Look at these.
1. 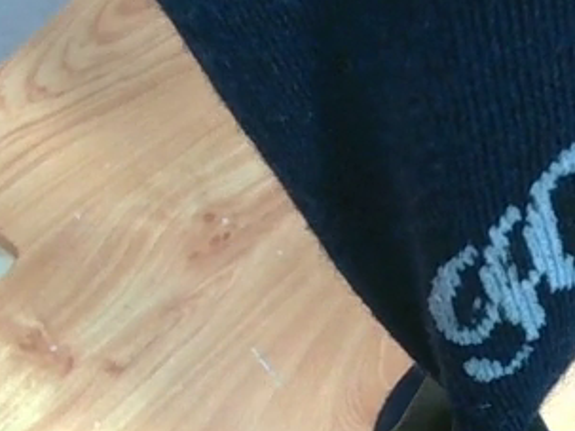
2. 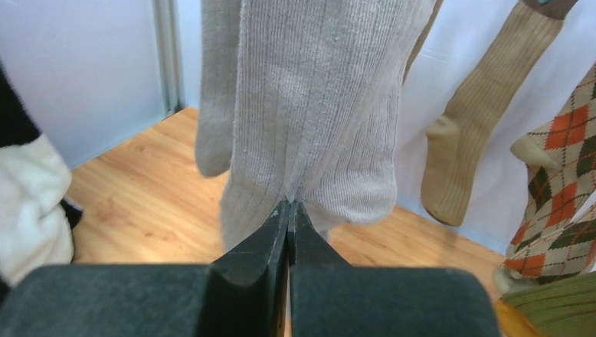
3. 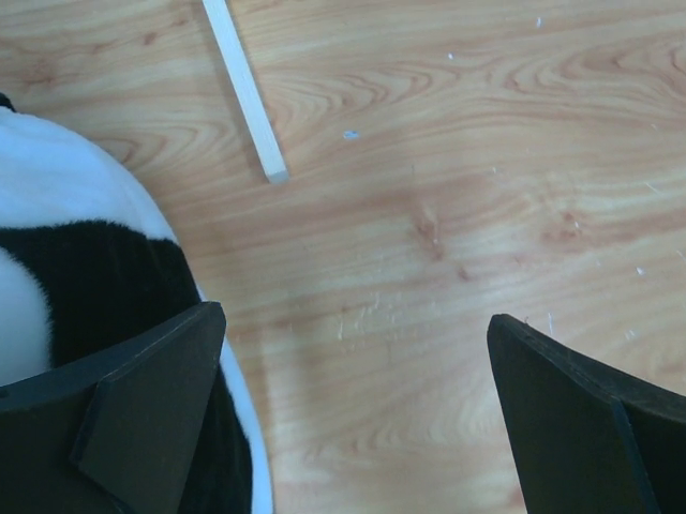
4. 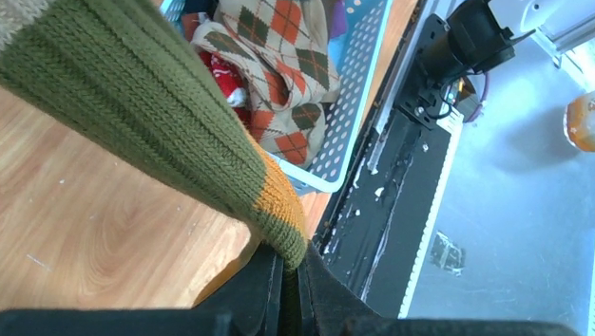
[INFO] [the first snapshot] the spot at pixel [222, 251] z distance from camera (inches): 15.4
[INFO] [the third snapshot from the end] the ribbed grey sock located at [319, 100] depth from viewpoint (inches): 5.6
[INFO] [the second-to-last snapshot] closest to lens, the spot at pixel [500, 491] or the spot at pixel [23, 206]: spot at pixel [23, 206]
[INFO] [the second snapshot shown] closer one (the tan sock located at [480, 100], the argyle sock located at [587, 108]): argyle sock
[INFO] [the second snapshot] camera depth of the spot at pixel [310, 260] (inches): 3.2
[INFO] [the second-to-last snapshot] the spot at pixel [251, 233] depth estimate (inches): 11.1
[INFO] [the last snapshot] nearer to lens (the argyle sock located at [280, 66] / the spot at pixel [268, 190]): spot at pixel [268, 190]
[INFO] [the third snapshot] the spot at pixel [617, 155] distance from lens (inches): 11.6
